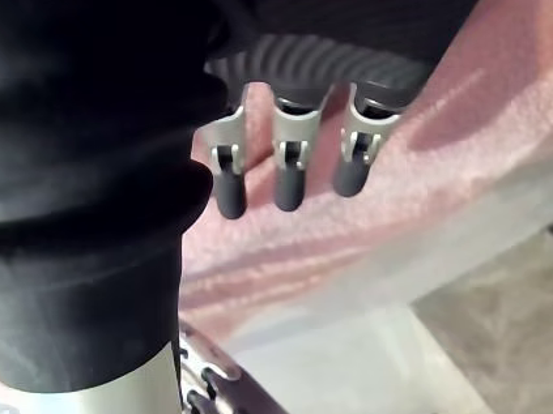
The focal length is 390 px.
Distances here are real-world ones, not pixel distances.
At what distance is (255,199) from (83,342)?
15.6cm

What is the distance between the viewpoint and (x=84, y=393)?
0.07m

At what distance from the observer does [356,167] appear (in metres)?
0.17

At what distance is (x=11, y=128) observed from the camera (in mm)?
50

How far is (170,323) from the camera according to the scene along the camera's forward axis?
0.08 meters

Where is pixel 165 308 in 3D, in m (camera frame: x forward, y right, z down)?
(0.079, -0.022, 0.020)

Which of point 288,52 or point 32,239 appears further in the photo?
point 288,52

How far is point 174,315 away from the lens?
0.275ft

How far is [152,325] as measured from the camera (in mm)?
77

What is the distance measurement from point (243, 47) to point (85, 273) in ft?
0.17

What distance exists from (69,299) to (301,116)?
0.367 ft

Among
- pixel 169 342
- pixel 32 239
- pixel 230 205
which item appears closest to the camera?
pixel 32 239

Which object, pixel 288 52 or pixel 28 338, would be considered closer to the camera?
pixel 28 338

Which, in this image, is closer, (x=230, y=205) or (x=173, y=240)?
(x=173, y=240)

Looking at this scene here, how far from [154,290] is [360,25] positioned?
6.9 cm

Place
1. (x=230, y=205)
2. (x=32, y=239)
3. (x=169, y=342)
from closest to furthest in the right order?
(x=32, y=239)
(x=169, y=342)
(x=230, y=205)

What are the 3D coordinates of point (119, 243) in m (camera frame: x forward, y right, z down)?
(0.062, -0.024, 0.006)

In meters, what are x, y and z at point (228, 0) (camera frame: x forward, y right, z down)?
(0.066, -0.007, -0.032)

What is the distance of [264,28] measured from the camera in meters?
0.08

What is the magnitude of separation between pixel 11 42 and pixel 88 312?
4.1 centimetres

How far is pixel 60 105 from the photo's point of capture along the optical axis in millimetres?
51

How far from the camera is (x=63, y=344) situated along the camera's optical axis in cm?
6.7
